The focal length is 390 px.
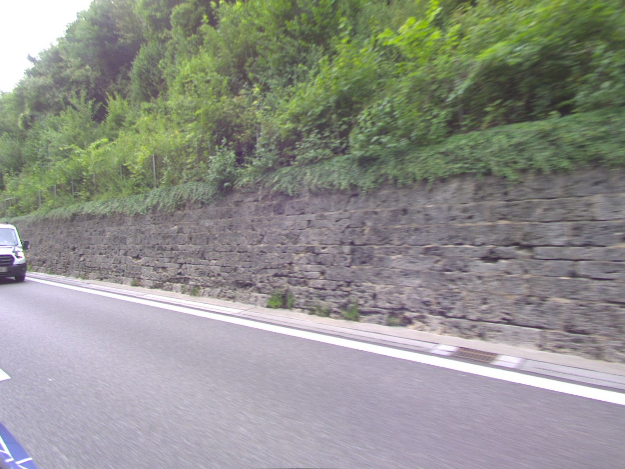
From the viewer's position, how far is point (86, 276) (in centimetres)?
1419

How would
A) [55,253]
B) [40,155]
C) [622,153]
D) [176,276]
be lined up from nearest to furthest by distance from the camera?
1. [622,153]
2. [176,276]
3. [55,253]
4. [40,155]

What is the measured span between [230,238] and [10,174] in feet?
93.4

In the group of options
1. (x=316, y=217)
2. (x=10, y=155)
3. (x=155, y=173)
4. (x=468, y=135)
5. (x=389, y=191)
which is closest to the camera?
(x=468, y=135)

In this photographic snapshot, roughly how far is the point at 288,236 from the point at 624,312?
5432mm

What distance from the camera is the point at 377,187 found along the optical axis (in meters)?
6.92

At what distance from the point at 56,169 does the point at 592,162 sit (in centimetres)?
2449

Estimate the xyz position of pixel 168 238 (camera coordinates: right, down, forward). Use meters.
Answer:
(-4.13, 0.11, 11.06)

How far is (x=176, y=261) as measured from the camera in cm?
1047

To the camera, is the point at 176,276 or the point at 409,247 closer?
the point at 409,247

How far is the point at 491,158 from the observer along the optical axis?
225 inches

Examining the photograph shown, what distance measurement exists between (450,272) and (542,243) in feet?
3.98

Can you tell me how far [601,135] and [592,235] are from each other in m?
1.25

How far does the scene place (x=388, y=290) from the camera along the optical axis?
20.7ft

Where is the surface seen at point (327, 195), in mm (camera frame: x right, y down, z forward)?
(297, -743, 7641)

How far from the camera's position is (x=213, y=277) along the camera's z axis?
931cm

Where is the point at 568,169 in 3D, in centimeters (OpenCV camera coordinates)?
(330, -81, 513)

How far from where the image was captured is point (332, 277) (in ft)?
23.2

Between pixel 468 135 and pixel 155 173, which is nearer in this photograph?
pixel 468 135

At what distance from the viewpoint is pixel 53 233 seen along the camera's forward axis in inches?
706

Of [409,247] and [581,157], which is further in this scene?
[409,247]

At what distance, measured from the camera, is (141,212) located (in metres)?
12.4

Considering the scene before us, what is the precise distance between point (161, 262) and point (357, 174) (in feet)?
22.0
